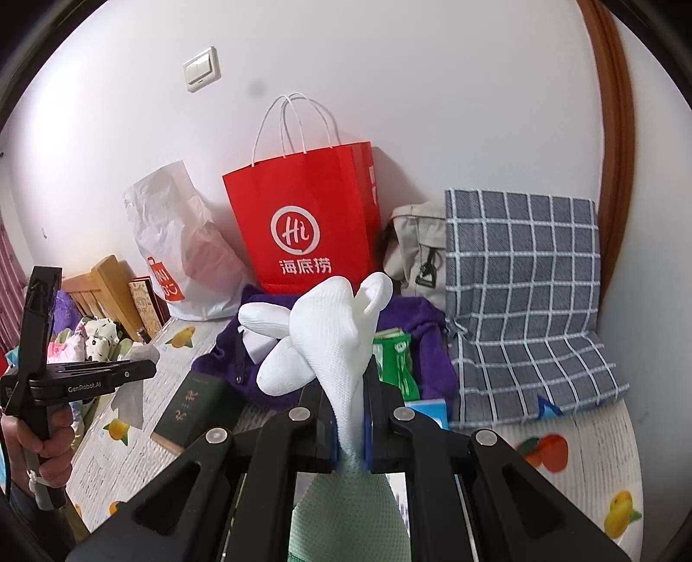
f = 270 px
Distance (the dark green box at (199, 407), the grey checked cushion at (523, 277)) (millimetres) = 449
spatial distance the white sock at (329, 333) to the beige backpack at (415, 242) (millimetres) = 323
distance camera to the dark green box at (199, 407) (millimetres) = 266
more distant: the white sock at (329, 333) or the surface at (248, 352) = surface at (248, 352)
